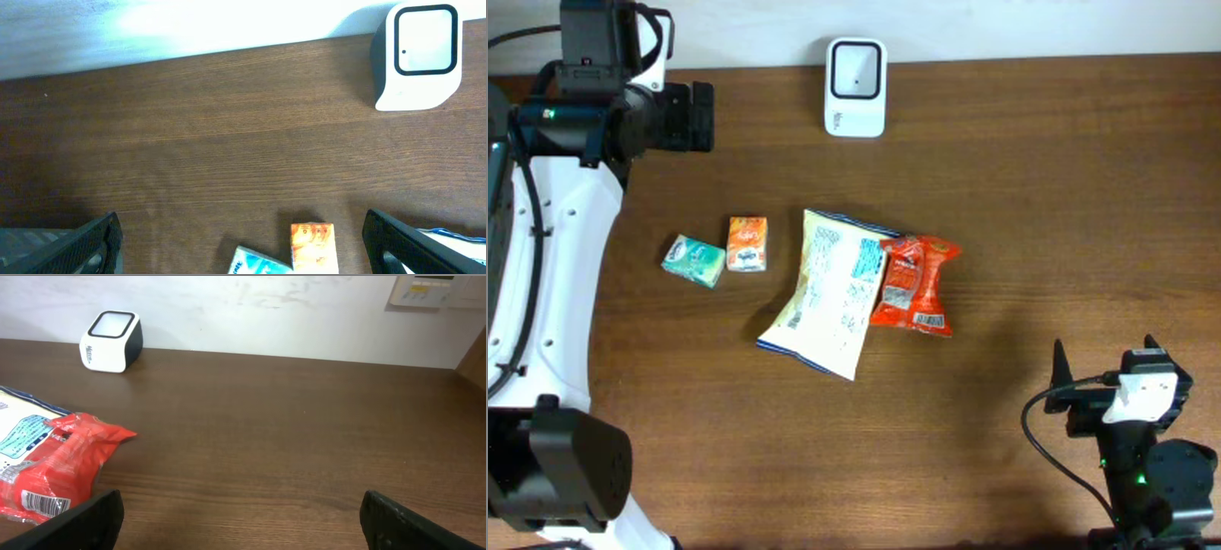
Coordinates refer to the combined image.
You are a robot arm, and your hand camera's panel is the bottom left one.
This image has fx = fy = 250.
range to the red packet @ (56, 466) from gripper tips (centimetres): 22.3
